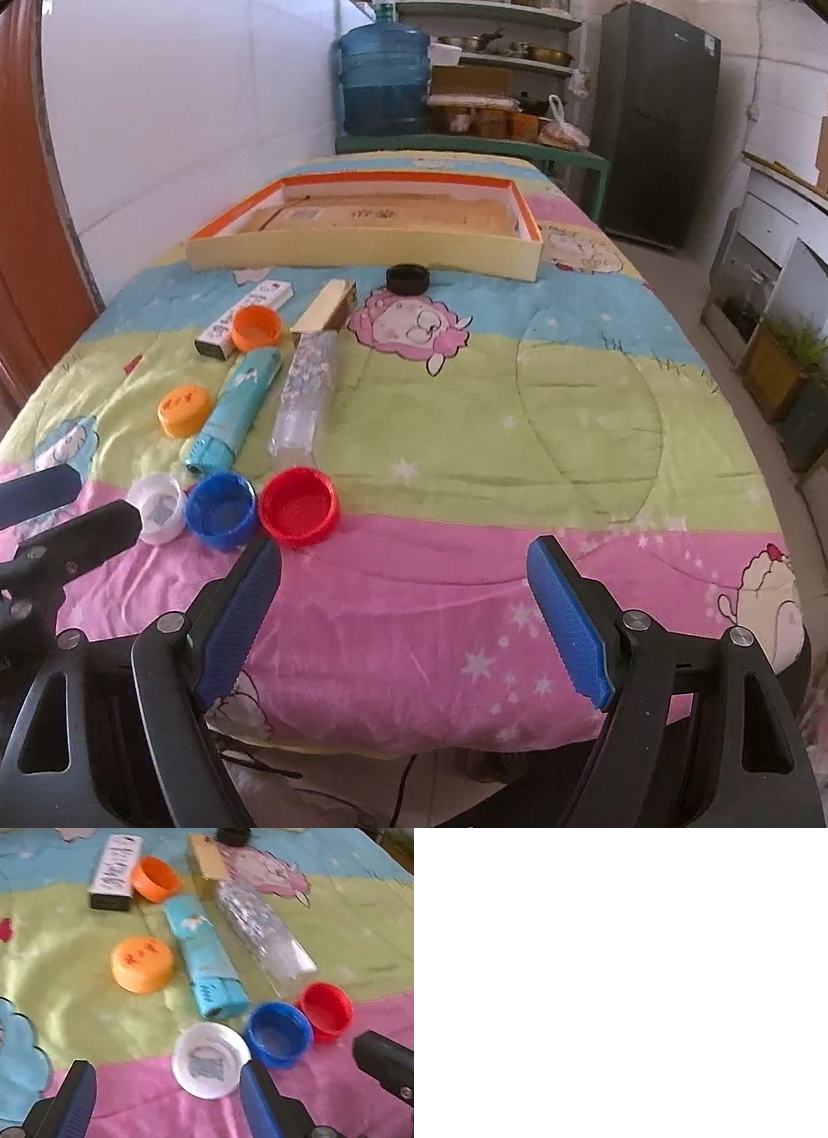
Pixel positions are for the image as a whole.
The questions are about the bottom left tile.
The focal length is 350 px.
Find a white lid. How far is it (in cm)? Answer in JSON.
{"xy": [211, 1061], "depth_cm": 14.7}
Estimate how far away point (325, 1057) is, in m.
0.153
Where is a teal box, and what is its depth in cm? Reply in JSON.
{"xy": [205, 959], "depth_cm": 17.2}
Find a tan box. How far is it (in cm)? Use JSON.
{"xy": [208, 859], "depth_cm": 22.3}
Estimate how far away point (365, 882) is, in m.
0.273
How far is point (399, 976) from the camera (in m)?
0.197
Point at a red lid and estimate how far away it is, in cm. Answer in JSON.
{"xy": [325, 1010], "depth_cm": 17.0}
